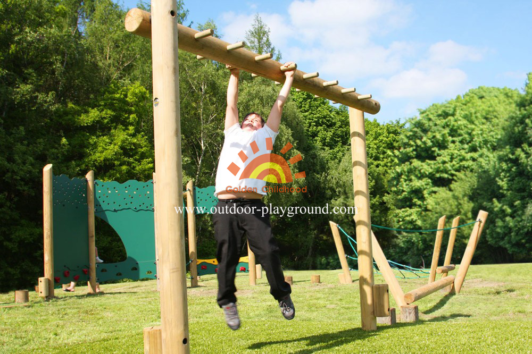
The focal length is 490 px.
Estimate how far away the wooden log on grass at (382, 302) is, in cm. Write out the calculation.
Endpoints: (380, 283), (382, 317)
True span ~ 38.1 cm
Apparent span = sqrt((382 - 380)**2 + (317 - 283)**2) = 34 px
Depth = focal length * true span / apparent span = 490 * 38.1 / 34 = 549.1 cm
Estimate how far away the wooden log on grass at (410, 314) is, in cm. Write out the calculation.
Endpoints: (399, 314), (418, 314)
True span ~ 27.1 cm
Apparent span = 418 - 399 = 19 px
Depth = focal length * true span / apparent span = 490 * 27.1 / 19 = 698.9 cm
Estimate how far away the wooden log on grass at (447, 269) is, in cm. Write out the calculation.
Endpoints: (436, 271), (455, 267)
True span ~ 36.3 cm
Apparent span = sqrt((455 - 436)**2 + (271 - 267)**2) = 19 px
Depth = focal length * true span / apparent span = 490 * 36.3 / 19 = 936.2 cm
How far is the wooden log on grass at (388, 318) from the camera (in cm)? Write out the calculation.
Endpoints: (376, 317), (396, 317)
True span ~ 25.9 cm
Apparent span = 396 - 376 = 20 px
Depth = focal length * true span / apparent span = 490 * 25.9 / 20 = 634.5 cm
